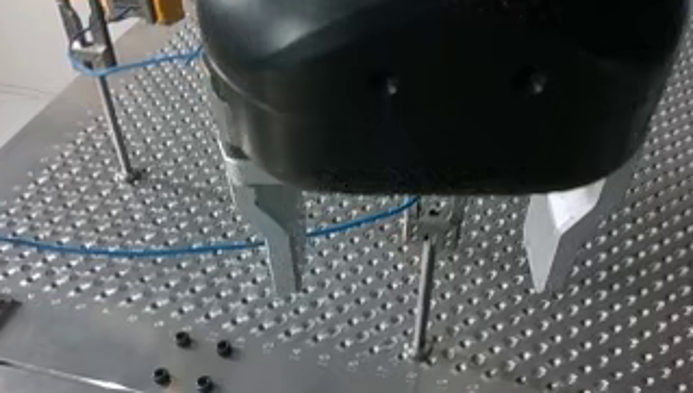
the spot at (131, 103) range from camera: 26.7in.
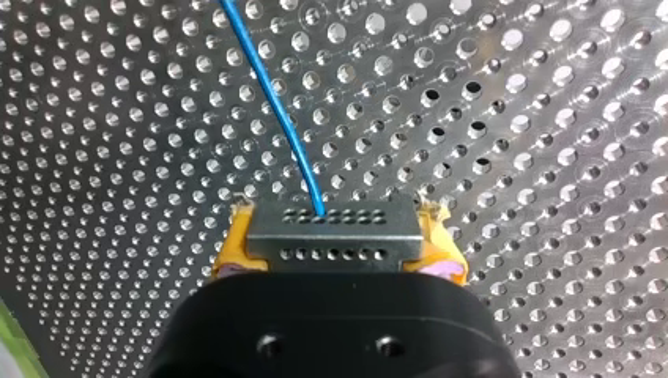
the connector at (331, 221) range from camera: 4.9in.
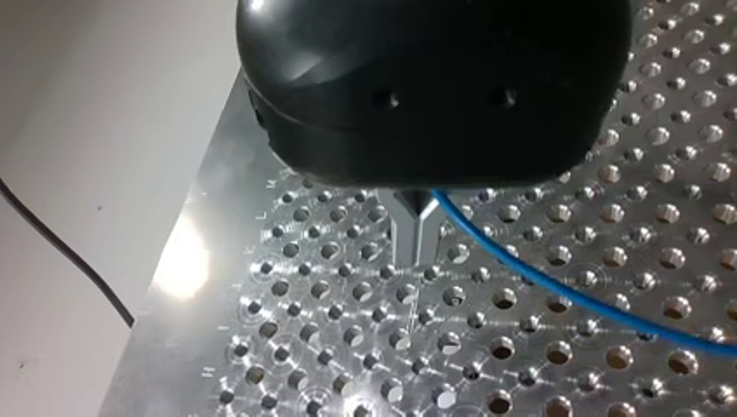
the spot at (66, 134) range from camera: 63.6in.
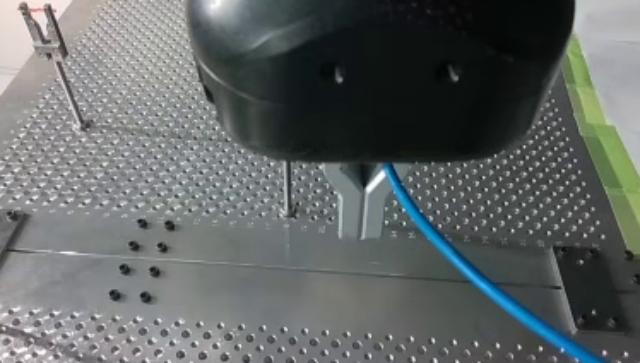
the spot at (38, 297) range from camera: 20.0in.
